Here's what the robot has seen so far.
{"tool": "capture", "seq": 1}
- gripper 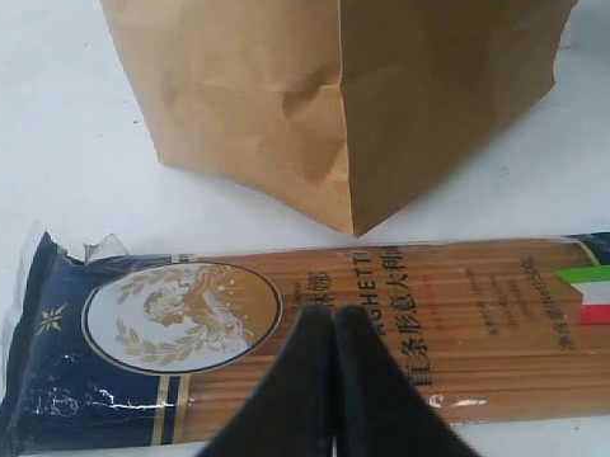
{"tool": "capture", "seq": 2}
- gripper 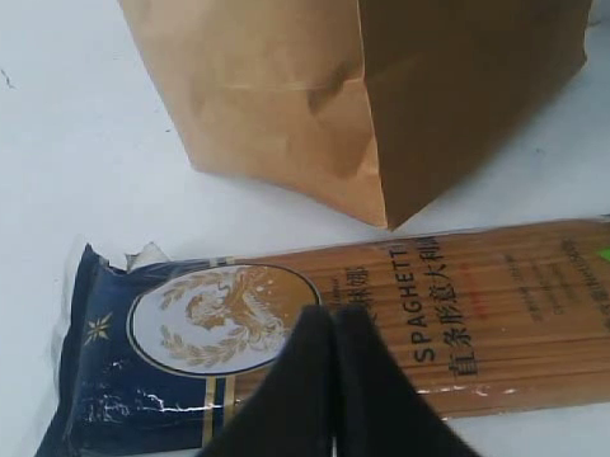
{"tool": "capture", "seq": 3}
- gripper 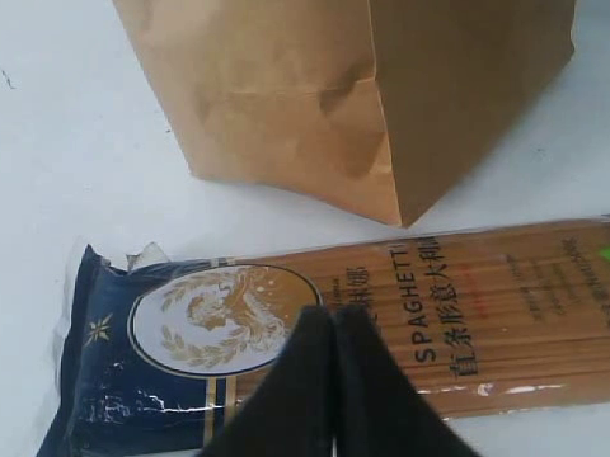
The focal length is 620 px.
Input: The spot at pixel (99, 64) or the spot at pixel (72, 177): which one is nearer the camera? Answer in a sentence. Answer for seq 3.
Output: It's the spot at pixel (72, 177).
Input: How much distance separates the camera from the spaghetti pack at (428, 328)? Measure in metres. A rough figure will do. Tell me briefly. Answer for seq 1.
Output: Around 0.26 m.
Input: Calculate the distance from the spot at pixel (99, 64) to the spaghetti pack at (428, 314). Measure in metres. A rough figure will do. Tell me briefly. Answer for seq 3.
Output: approx 0.29 m
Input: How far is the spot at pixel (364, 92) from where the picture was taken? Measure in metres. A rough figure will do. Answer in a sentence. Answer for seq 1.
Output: The depth is 0.24 m.
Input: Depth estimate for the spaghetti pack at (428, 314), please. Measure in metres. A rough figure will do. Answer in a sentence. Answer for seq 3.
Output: The spaghetti pack at (428, 314) sits about 0.23 m away.
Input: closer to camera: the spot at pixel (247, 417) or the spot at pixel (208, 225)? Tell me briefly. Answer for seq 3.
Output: Going with the spot at pixel (247, 417).
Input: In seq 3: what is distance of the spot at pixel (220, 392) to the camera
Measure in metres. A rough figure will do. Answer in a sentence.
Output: It's roughly 0.21 m from the lens.
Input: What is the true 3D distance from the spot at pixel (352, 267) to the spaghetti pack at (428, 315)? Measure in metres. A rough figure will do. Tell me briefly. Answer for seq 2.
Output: About 0.04 m, straight-line.
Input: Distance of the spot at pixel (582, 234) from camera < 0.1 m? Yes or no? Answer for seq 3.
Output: No.
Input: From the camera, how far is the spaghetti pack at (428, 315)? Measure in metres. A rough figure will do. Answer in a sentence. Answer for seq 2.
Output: That's 0.25 m.
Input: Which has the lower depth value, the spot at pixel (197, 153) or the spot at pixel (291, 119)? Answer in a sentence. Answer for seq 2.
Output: The spot at pixel (291, 119) is closer to the camera.
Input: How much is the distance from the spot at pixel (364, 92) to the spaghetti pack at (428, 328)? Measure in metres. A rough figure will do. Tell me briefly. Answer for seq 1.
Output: 0.10 m or so.
